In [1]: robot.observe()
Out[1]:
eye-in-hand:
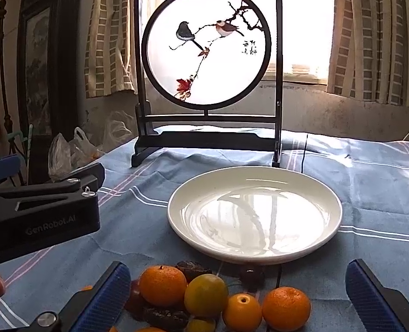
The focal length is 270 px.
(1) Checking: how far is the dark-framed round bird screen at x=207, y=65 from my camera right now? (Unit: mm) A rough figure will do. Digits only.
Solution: 583
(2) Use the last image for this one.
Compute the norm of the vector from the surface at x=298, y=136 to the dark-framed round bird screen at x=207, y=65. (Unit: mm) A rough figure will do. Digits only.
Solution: 351
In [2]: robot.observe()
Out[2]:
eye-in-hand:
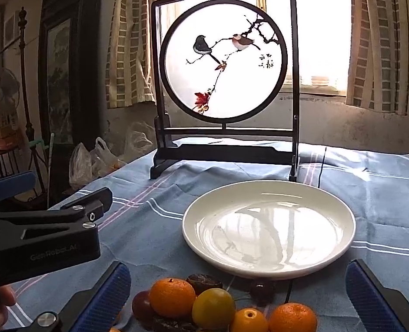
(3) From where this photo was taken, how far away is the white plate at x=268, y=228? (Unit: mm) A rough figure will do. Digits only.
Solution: 392
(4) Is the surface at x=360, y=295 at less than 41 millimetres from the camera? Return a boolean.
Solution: false
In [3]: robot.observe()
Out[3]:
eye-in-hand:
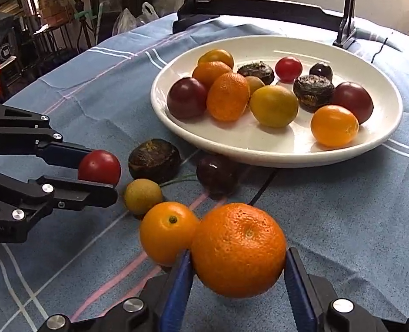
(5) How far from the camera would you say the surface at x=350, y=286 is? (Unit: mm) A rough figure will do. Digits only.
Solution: 123
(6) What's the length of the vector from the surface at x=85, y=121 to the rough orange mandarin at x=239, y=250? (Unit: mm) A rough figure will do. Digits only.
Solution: 262
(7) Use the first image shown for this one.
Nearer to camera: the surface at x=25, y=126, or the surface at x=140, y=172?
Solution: surface at x=140, y=172
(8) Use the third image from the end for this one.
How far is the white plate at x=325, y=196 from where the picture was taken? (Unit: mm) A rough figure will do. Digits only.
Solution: 391
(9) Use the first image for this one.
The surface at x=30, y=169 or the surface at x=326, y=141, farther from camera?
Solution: surface at x=30, y=169
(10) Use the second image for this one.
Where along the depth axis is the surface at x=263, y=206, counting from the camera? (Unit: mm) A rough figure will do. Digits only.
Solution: 457
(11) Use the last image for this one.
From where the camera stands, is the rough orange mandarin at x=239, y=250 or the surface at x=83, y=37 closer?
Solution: rough orange mandarin at x=239, y=250
